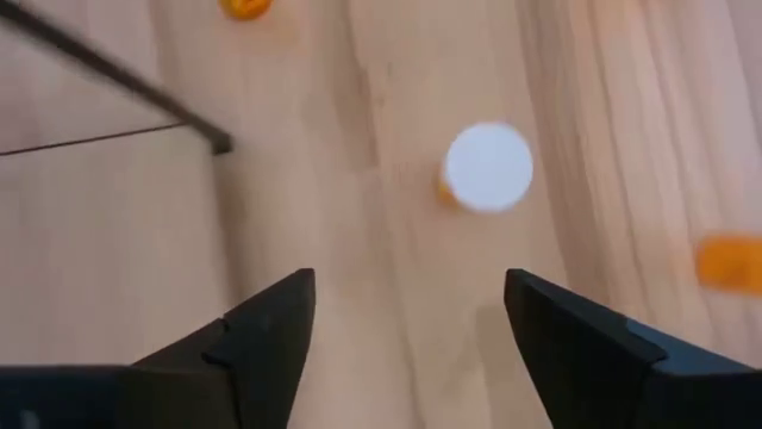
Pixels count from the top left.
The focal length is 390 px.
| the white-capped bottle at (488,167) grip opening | 4.5 cm. |
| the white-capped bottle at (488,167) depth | 19.3 cm. |
